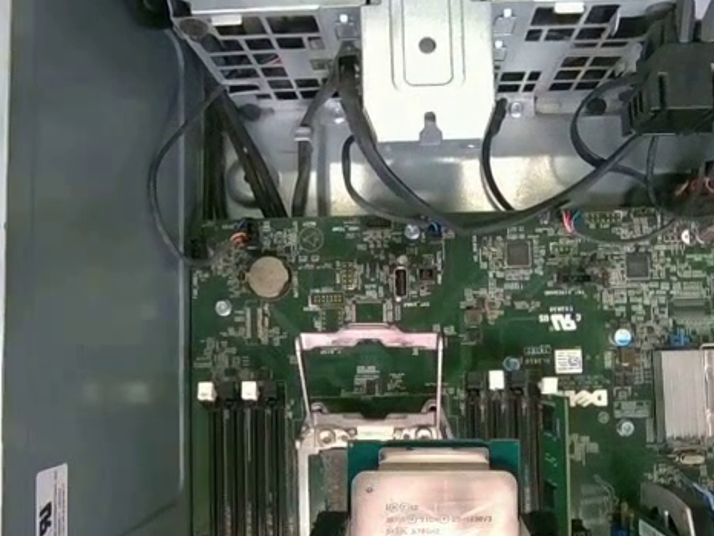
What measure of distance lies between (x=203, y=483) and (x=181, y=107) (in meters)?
0.185

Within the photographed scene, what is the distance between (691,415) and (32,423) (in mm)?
266

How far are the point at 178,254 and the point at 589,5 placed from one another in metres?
0.199

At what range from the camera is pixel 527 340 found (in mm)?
289

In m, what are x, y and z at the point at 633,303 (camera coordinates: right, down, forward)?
(0.135, 0.017, 0.286)

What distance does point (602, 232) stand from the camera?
0.958 ft

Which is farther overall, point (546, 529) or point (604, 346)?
point (604, 346)

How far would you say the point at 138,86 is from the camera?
10.47 inches

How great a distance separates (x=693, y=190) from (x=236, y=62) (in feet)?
0.725

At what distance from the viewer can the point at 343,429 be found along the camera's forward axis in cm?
28.6

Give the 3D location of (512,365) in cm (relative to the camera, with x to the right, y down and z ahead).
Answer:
(7.3, 4.6, 28.0)

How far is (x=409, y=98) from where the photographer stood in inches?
8.84

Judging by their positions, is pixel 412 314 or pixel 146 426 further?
pixel 412 314

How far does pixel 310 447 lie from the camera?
0.290 meters

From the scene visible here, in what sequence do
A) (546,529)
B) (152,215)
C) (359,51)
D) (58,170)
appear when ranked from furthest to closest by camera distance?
(152,215)
(359,51)
(58,170)
(546,529)

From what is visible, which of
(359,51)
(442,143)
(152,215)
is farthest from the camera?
(152,215)

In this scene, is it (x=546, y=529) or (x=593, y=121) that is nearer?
(x=546, y=529)

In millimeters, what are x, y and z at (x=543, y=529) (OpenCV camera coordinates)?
(44, 62, 138)

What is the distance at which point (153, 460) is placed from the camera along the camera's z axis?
0.263 m

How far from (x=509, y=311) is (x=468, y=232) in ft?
0.147

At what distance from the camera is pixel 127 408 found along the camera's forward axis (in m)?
0.244

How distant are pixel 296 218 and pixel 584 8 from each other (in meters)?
0.158

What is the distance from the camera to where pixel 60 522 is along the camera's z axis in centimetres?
19.5
